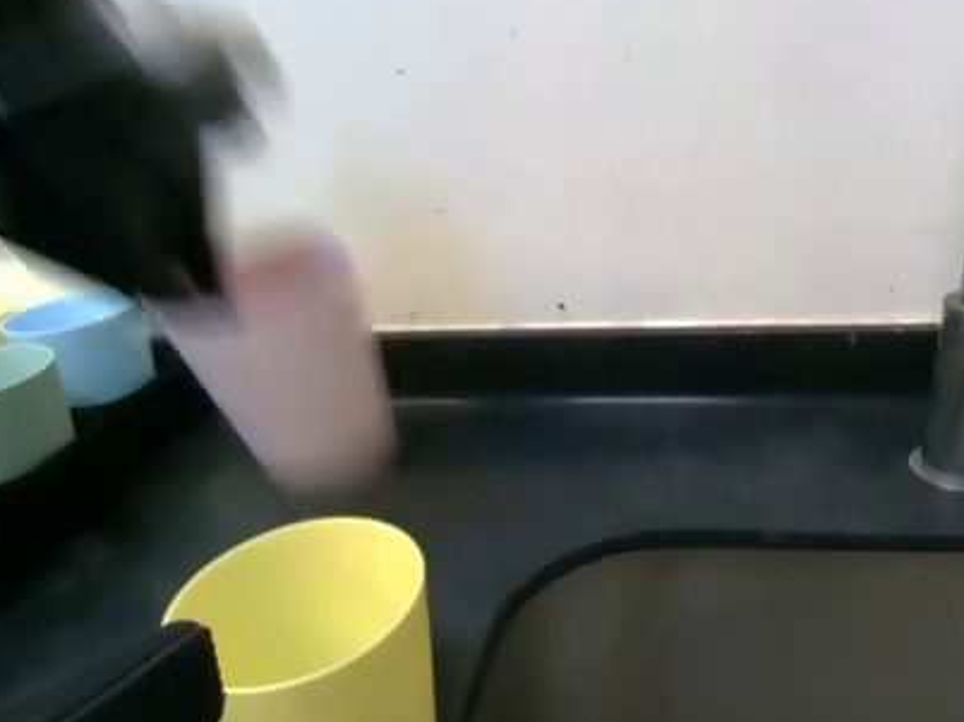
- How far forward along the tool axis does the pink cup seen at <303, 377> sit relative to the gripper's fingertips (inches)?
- 8.2 inches
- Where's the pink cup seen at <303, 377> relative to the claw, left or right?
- left
